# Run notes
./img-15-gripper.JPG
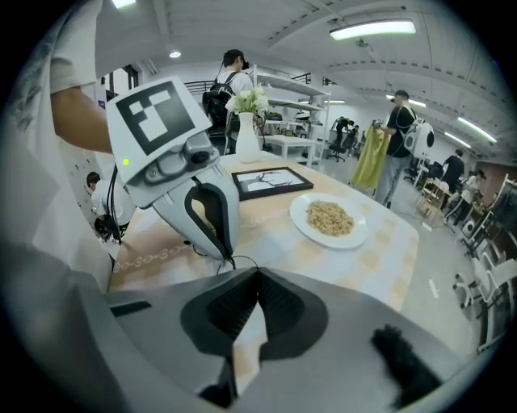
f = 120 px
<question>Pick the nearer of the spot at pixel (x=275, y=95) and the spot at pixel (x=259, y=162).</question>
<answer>Should be the spot at pixel (x=259, y=162).</answer>
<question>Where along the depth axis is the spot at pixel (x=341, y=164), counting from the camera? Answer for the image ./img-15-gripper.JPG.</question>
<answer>Roughly 330.1 centimeters.</answer>
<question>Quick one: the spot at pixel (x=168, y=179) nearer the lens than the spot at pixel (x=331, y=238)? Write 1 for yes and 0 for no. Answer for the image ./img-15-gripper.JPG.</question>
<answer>1</answer>
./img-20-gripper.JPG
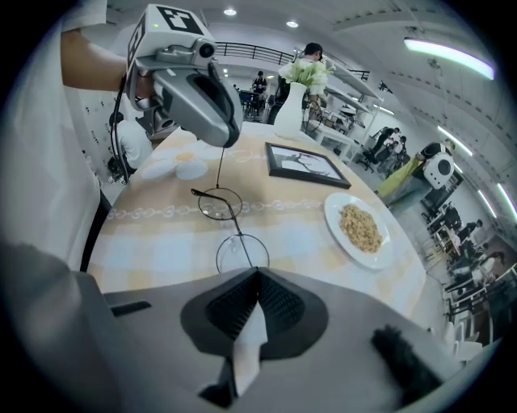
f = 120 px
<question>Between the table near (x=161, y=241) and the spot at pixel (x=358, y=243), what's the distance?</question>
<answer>Estimated: 25.8 centimeters.</answer>
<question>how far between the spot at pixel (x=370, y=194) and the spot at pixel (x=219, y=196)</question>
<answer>About 39.0 centimeters, straight-line.</answer>
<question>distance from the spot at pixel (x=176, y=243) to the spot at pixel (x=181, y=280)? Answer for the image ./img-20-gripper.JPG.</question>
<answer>4.3 centimeters</answer>
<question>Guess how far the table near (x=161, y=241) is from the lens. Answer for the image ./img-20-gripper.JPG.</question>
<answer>Close to 11.3 centimeters.</answer>
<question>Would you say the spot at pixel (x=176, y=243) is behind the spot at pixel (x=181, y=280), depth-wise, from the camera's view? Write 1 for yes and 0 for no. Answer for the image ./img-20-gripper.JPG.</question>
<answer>1</answer>
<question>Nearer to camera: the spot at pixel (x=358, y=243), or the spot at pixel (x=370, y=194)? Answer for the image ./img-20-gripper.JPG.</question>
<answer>That's the spot at pixel (x=358, y=243).</answer>
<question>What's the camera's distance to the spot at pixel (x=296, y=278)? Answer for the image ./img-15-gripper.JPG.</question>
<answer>8.2 centimeters from the camera.</answer>
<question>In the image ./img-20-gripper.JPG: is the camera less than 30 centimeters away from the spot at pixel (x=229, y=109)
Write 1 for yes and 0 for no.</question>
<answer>1</answer>
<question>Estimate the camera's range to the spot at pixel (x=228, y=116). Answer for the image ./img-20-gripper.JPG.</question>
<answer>9.8 centimeters from the camera.</answer>
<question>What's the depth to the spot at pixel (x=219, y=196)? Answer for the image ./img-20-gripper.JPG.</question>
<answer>17.4 centimeters from the camera.</answer>
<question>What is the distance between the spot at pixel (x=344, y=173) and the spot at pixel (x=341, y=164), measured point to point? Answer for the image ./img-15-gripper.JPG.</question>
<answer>Close to 85.6 centimeters.</answer>
